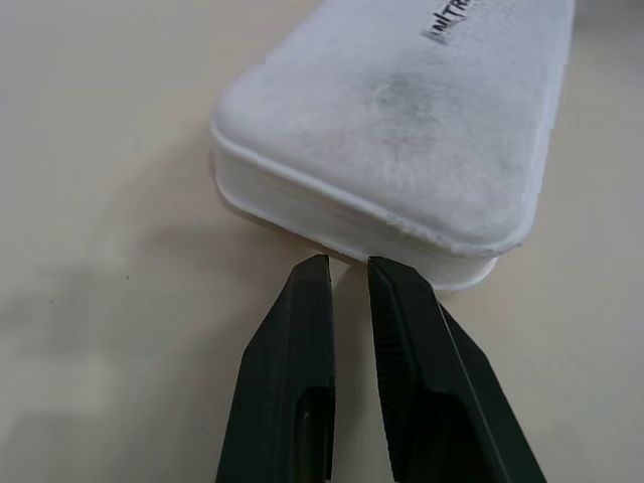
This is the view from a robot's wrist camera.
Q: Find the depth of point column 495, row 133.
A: 9.8 centimetres, roughly.
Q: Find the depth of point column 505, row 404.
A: 5.9 centimetres, roughly.
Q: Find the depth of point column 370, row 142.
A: 9.1 centimetres, roughly.
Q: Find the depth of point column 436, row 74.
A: 11.0 centimetres, roughly.
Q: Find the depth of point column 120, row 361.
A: 9.3 centimetres, roughly.
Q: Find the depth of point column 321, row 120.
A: 9.4 centimetres, roughly.
